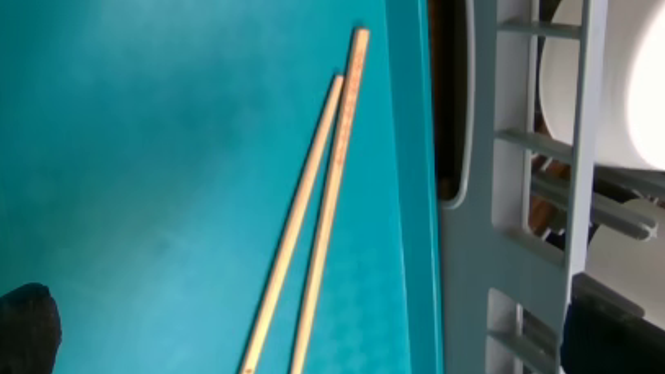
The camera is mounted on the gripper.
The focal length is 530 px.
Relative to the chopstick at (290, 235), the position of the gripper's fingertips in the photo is lower.
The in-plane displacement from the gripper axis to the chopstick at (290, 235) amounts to 1.2 centimeters left and 10.8 centimeters down.
